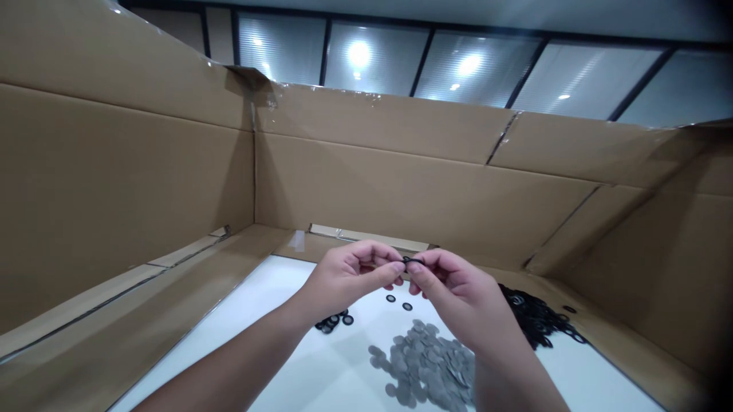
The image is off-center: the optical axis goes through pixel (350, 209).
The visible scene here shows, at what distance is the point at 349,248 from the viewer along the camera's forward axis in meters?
0.186

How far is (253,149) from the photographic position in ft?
1.990

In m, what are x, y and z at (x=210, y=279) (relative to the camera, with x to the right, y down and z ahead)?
(-0.336, 0.224, 0.434)

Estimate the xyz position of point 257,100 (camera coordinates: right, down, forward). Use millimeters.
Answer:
(-278, -436, 540)

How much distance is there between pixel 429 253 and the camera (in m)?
0.185

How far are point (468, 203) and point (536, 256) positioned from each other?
38.6 cm

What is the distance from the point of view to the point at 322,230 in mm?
748

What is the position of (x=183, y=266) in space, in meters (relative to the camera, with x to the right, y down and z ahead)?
(-0.438, 0.197, 0.472)

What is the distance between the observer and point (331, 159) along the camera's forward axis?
1.922 feet

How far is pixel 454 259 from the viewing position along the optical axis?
0.172 m

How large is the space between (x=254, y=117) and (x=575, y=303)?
1.254 m

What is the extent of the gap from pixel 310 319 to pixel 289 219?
22.87 inches

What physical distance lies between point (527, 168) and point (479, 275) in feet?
1.893

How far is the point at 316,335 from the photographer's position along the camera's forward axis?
0.346 metres

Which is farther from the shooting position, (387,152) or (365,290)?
(387,152)

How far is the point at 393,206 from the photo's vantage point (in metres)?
0.629

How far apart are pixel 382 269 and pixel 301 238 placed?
55.5 centimetres

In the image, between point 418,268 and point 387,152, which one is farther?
point 387,152

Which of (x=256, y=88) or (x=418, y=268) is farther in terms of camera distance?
(x=256, y=88)

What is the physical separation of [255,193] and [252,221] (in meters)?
0.163

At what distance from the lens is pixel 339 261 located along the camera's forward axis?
0.180 meters
